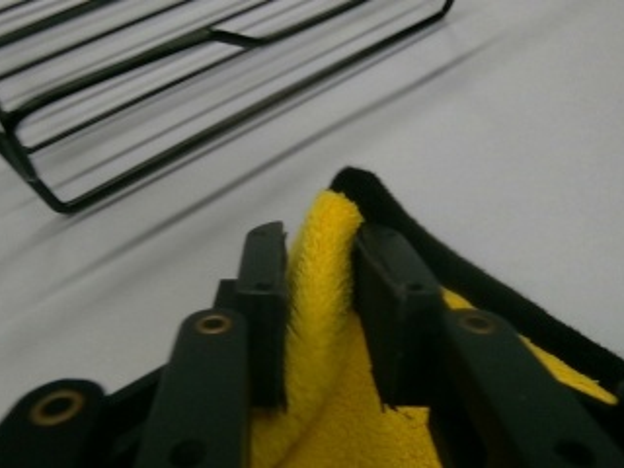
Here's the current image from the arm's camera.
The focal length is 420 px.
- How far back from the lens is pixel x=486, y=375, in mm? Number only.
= 59
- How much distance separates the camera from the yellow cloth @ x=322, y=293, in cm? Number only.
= 9.3
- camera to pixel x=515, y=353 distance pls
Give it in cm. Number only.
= 6.4
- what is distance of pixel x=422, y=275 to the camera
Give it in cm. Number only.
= 8.0
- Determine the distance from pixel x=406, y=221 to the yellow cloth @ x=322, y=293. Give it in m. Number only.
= 0.062
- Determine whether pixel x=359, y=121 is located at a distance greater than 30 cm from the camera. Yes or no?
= no
